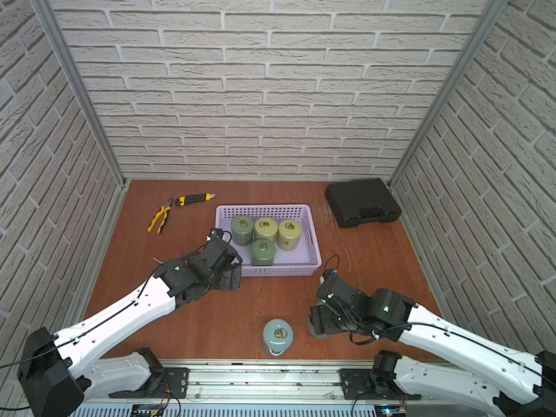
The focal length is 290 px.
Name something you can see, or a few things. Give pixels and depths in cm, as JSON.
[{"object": "blue-grey tea canister", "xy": [278, 334], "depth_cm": 74.7}, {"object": "black plastic tool case", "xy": [352, 203], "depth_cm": 108.1}, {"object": "yellow black pliers", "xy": [165, 209], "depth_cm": 110.9}, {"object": "yellow black utility knife", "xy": [182, 201], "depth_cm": 114.1}]
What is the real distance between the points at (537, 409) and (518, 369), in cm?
4.8
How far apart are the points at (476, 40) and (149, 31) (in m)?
0.926
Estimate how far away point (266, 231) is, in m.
0.967
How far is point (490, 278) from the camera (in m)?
0.775
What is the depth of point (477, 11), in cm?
77.5
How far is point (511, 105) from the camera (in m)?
0.715
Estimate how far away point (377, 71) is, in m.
0.904
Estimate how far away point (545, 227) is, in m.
0.634
